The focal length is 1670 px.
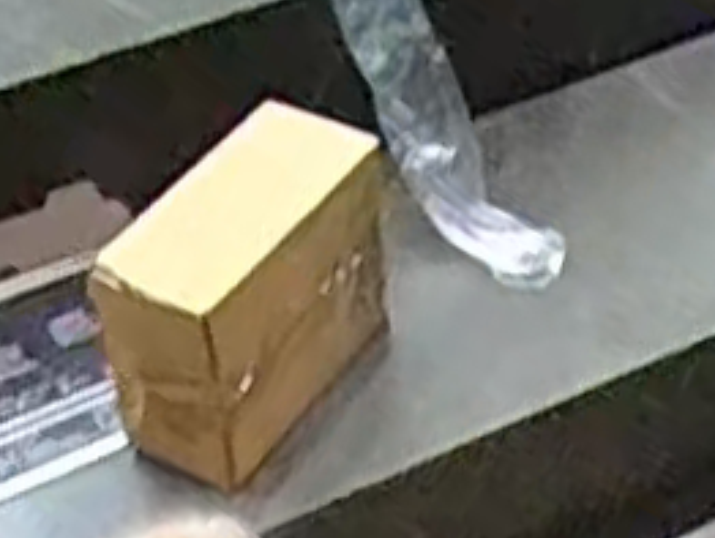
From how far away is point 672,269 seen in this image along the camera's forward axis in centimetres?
111.6

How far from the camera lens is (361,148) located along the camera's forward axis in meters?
0.982

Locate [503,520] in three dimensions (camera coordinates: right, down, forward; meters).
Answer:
(0.095, 0.164, 1.082)

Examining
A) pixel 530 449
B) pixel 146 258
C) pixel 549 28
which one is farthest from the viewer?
pixel 549 28

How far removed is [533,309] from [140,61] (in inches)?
11.98

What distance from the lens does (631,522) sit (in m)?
1.113

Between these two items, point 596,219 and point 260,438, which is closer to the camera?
point 260,438

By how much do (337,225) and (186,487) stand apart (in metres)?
0.176

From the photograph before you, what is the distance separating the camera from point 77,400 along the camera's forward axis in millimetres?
1063

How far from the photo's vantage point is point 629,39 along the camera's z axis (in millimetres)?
1225

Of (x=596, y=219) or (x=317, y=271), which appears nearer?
(x=317, y=271)

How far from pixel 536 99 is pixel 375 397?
284mm

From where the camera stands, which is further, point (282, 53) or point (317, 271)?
point (282, 53)

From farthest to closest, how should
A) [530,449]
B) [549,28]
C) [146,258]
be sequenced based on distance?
[549,28] → [530,449] → [146,258]

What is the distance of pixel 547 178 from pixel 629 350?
14.0cm

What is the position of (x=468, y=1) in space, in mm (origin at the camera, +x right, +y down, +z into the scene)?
(77, -185, 1163)

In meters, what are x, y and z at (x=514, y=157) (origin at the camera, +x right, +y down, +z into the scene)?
(0.110, -0.079, 1.172)

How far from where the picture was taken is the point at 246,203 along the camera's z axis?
3.088 ft

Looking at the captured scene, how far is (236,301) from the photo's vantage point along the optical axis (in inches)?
36.24

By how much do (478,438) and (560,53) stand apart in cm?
30.9

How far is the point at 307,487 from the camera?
39.65 inches

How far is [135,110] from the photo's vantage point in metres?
1.132

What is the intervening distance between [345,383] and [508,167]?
0.708ft
